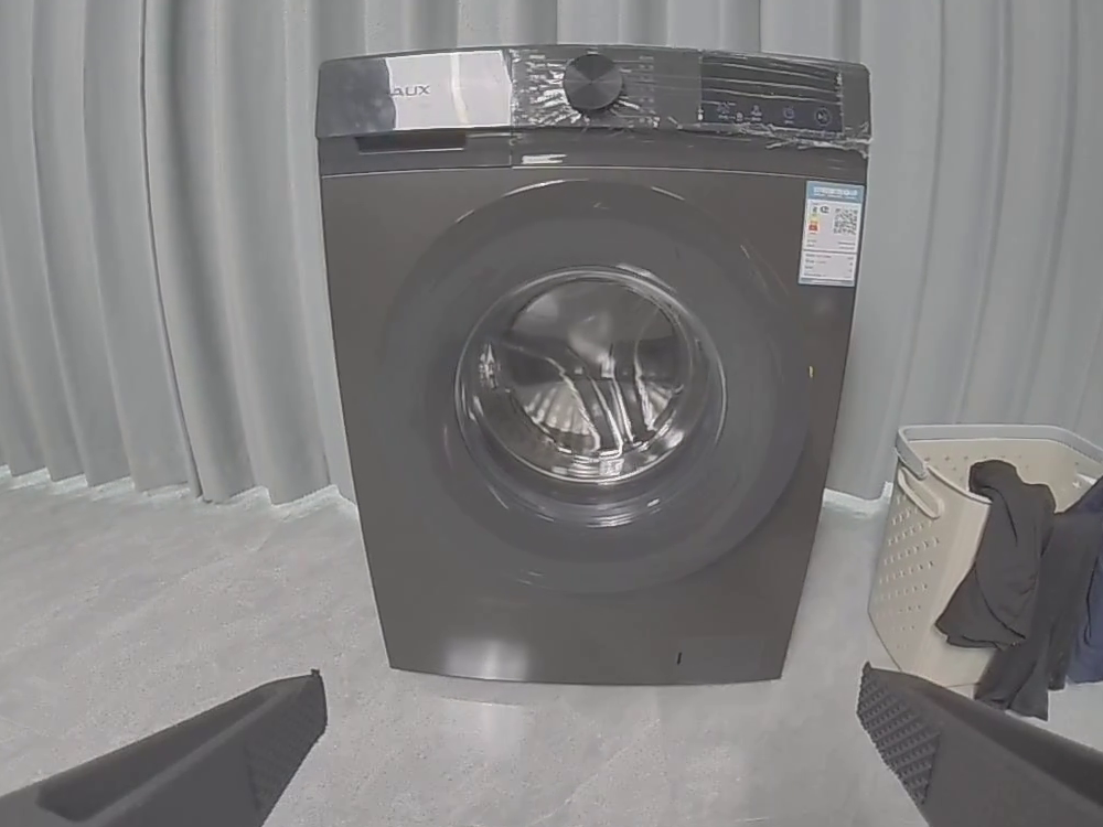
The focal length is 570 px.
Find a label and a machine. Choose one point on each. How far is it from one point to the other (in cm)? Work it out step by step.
Label: pixel (834, 213), depth ≈ 56.1 cm
Machine: pixel (598, 260), depth ≈ 56.5 cm
Offset in the image plane ≈ 25.6 cm
Depth offset = 56.5 - 56.1 = 0.4 cm
Straight-line distance = √(offset in the image plane² + depth offset²) = √(25.6² + 0.4²) = 25.6 cm
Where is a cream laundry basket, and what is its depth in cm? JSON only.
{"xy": [936, 518], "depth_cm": 71.0}
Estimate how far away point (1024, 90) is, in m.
1.00
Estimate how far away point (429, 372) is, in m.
0.61
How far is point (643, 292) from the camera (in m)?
0.60
